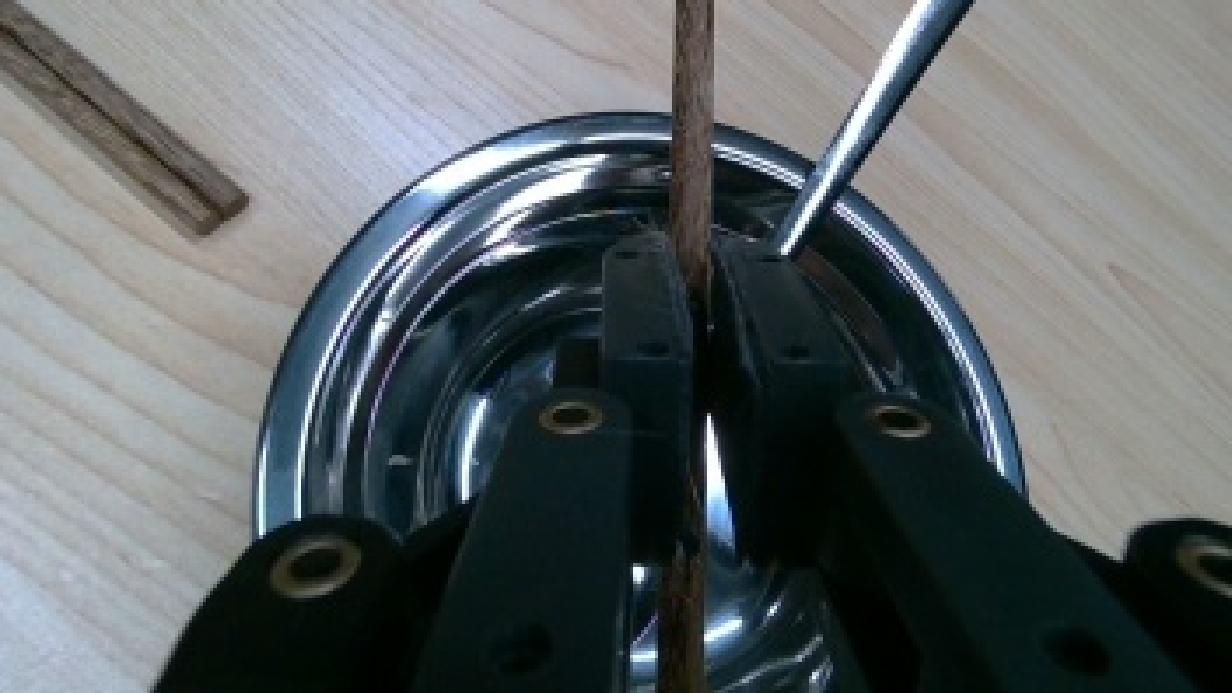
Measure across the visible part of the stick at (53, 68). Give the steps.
Physical size ~ 1.3 cm
Edges: (35, 91), (71, 48)
Size in the image = sqrt((71 - 35)**2 + (91 - 48)**2) = 56 px
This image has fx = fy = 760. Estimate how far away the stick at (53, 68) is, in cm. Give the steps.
Depth = focal length * physical size / size in the image = 760 * 1.3 / 56 = 17.6 cm
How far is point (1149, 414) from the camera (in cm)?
22.5
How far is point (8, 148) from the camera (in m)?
0.17
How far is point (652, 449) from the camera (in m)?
0.08
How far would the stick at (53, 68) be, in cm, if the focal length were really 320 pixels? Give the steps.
Depth = focal length * physical size / size in the image = 320 * 1.3 / 56 = 7.4 cm
